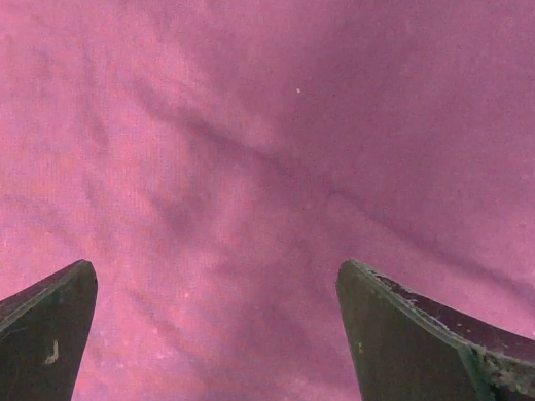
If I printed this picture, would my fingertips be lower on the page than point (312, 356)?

no

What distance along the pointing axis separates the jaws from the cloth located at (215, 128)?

0.100 metres

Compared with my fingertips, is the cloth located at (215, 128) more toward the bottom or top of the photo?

top

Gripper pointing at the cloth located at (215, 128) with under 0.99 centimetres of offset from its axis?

no

